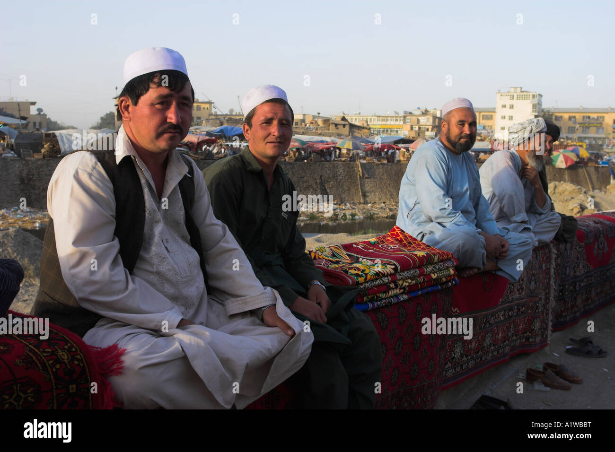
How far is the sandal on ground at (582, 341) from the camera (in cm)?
496.9
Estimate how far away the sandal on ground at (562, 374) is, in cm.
415.6
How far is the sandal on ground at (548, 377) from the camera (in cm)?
403.5
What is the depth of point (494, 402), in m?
3.545
